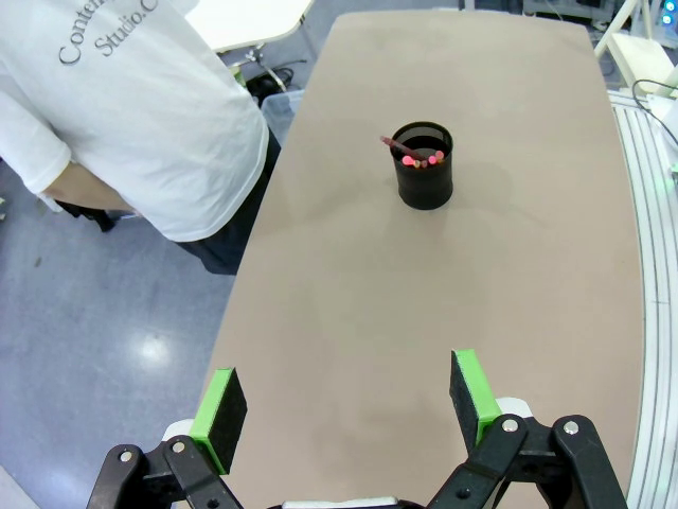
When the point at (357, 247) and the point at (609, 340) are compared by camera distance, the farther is the point at (357, 247).
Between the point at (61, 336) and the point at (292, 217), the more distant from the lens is the point at (61, 336).
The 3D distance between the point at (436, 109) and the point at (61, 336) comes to 235 cm.
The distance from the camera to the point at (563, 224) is 49 cm.
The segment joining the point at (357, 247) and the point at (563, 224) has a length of 30 cm.
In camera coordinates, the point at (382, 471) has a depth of 42 cm.
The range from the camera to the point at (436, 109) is 62 cm.
